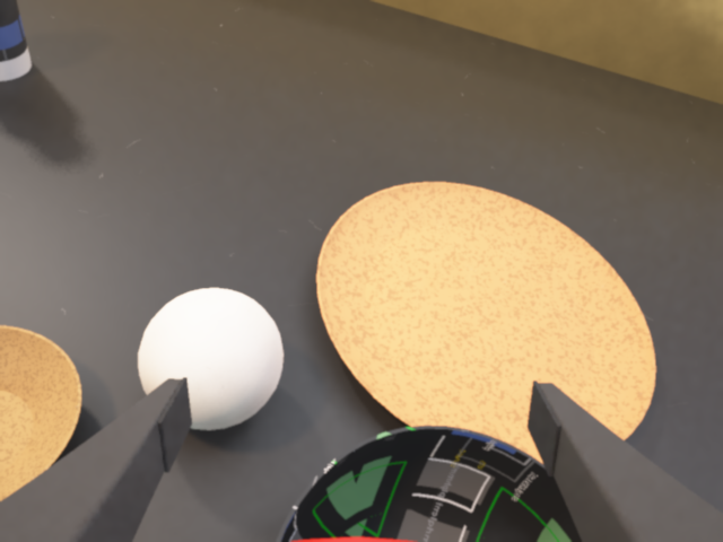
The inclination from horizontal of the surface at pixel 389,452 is 83 deg.
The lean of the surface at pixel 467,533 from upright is 45 deg.
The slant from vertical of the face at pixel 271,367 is 24 deg.
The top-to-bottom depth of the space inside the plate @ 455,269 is 13 millimetres.
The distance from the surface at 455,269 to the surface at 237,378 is 192 millimetres.
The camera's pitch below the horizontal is 47 deg.
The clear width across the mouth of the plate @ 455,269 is 216 millimetres.
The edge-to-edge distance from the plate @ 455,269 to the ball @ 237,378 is 36 millimetres.
